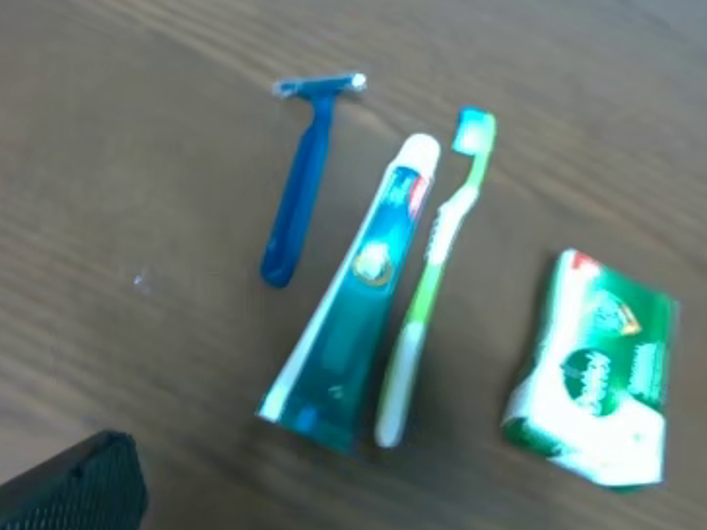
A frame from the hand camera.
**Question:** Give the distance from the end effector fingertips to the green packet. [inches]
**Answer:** 6.0

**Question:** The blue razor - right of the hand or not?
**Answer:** no

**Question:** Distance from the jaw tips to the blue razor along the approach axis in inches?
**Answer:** 9.6

